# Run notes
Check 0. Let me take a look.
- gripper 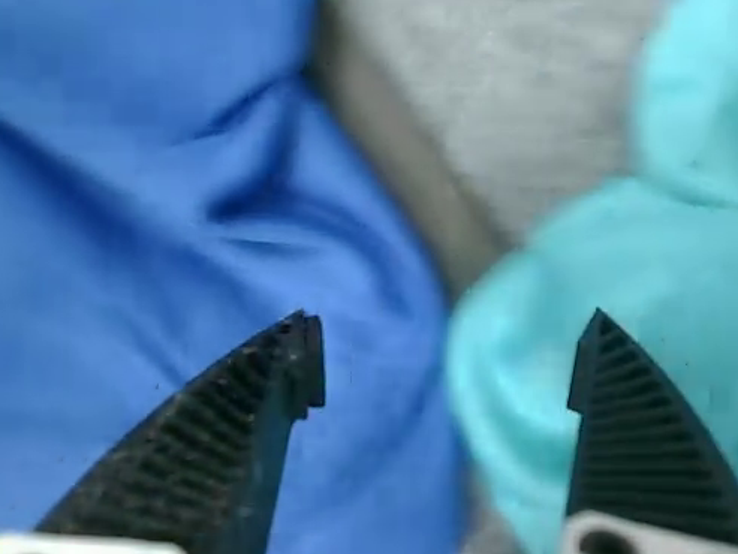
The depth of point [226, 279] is nineteen centimetres.
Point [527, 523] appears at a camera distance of nineteen centimetres.
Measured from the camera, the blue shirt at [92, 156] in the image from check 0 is eighteen centimetres away.
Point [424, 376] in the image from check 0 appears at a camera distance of twenty centimetres.
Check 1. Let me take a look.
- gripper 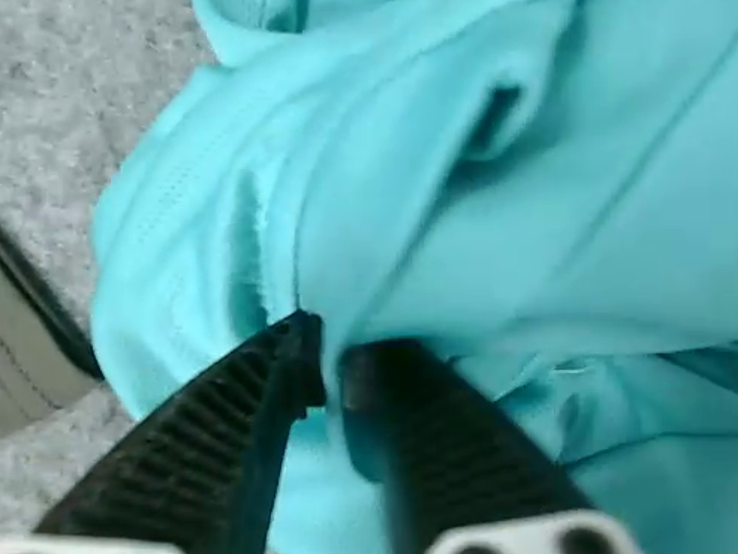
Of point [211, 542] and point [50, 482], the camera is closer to point [211, 542].
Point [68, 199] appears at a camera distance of fifteen centimetres.
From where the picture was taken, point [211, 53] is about fourteen centimetres away.
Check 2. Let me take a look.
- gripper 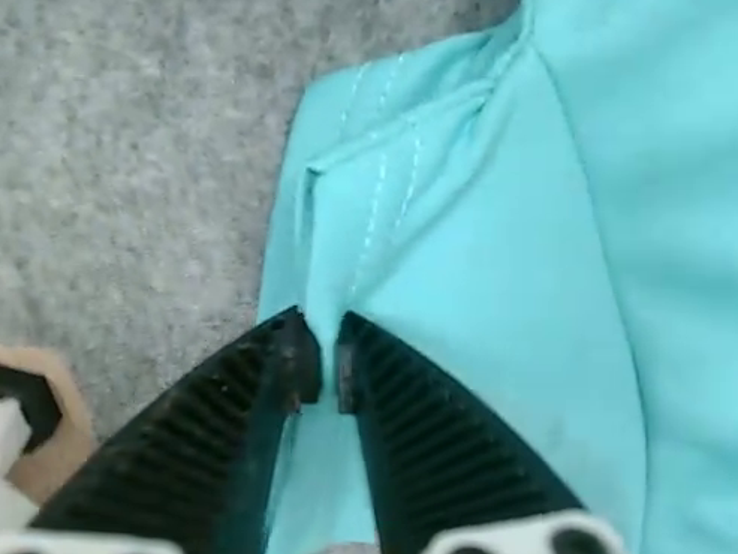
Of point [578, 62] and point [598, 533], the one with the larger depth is point [578, 62].
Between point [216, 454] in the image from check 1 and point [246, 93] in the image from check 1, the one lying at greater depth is point [246, 93] in the image from check 1.
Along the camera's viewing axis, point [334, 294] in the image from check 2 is thirteen centimetres out.
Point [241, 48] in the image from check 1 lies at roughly thirteen centimetres from the camera.
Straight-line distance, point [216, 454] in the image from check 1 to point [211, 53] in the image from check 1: eight centimetres.
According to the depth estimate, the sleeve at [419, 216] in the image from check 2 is thirteen centimetres from the camera.
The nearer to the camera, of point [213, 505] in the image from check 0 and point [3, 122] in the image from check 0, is point [213, 505] in the image from check 0.
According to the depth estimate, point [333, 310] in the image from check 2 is thirteen centimetres from the camera.
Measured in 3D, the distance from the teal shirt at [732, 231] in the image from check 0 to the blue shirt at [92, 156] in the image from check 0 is seventeen centimetres.
